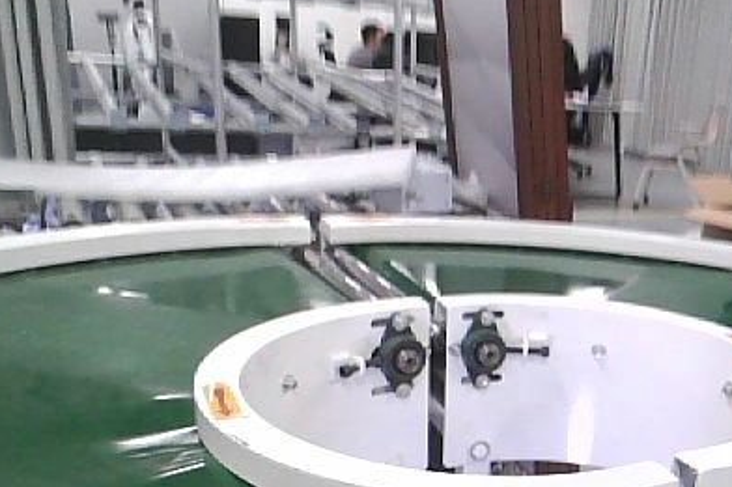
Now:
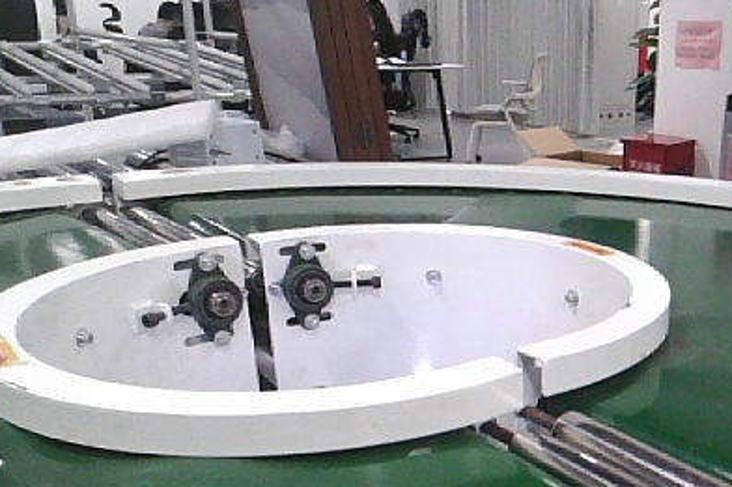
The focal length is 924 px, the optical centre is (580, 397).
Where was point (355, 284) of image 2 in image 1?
[526, 351]
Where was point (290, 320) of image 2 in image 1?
[464, 378]
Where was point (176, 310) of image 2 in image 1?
[368, 363]
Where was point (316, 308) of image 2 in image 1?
[488, 370]
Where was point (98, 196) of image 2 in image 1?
[307, 238]
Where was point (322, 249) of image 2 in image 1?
[500, 316]
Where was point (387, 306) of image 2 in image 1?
[552, 374]
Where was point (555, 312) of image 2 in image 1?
[711, 401]
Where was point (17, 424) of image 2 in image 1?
[235, 472]
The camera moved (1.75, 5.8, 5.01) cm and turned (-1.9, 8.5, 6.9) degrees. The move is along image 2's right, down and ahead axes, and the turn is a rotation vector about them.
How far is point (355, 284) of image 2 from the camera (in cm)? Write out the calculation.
Same point in image 1: (526, 351)
Lens distortion: small
Without the rotation = (526, 351) rotated by (1.9, -8.5, -6.9) degrees = (379, 334)
Parallax in y = 334 - 284 = 50 px
Pixels from centre = 334 - 397 = -63 px
Depth = (focal length * move down - pixels from centre * move ahead) / parallax = (924 * 5.8 - (-63) * 5.01) / 50 = (5359.2 - (-315.63)) / 50 = 5674.83 / 50 = 113.5 cm
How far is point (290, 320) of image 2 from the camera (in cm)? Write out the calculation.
Same point in image 1: (464, 378)
Lens distortion: small
Without the rotation = (464, 378) rotated by (1.9, -8.5, -6.9) degrees = (318, 369)
Parallax in y = 369 - 320 = 49 px
Pixels from centre = 369 - 397 = -28 px
Depth = (focal length * move down - pixels from centre * move ahead) / parallax = (924 * 5.8 - (-28) * 5.01) / 49 = (5359.2 - (-140.28)) / 49 = 5499.48 / 49 = 112.2 cm
